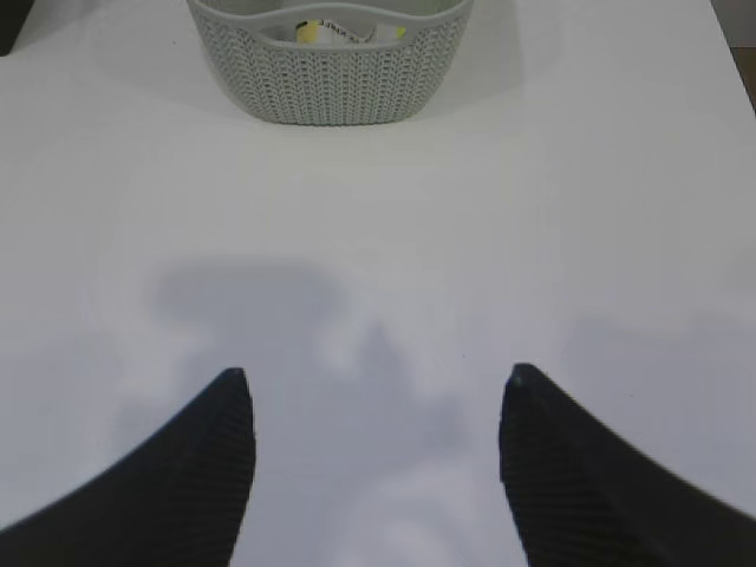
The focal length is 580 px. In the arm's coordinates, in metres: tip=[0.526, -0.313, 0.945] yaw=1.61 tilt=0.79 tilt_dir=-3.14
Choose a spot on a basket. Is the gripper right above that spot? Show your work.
Basket: pixel (287, 82)
Going straight down, the gripper lands at: (356, 440)
Gap right in the picture: about -0.038 m
Gap up in the picture: about 0.182 m
Picture right, in the arm's axes = (cos(yaw), sin(yaw)) = (cos(1.61), sin(1.61)) = (-0.039, 0.999)
Picture up, in the arm's axes = (-sin(yaw), cos(yaw)) = (-0.999, -0.039)
Move = gap right * picture right + gap up * picture up = -0.038 * (-0.039, 0.999) + 0.182 * (-0.999, -0.039) = (-0.180, -0.045) m
Target = tip + move = (0.526, -0.313) + (-0.180, -0.045) = (0.346, -0.358) m
Length of the move = sqrt((-0.180)^2 + (-0.045)^2) = 0.186 m
Lined up (within 0.02 m)? 0.186 >= 0.02, so no
